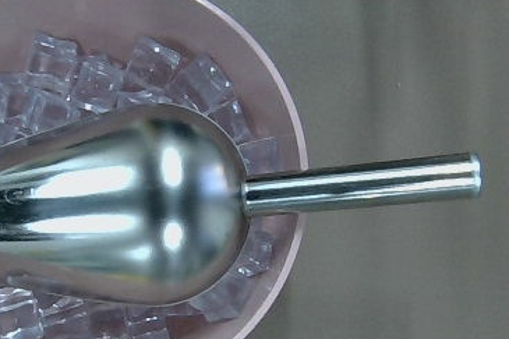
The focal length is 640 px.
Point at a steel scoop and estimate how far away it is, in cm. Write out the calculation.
Pixel: (98, 204)
Opposite edges: (191, 301), (217, 124)
Span in the image = sqrt((217 - 191)^2 + (301 - 124)^2) = 179 px
Real span: about 8.1 cm
Distance = focal length * real span / span in the image = 640 * 8.1 / 179 = 29.0 cm
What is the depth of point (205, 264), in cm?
28.5
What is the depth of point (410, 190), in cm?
25.7
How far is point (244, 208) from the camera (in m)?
0.278
